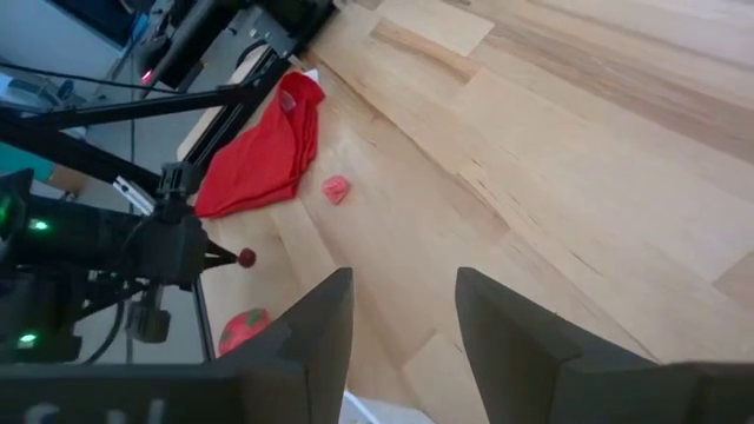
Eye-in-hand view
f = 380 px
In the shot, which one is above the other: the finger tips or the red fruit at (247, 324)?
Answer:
the finger tips
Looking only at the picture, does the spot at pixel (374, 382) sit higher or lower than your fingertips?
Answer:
lower
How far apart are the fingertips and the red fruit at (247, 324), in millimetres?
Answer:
~301 millimetres
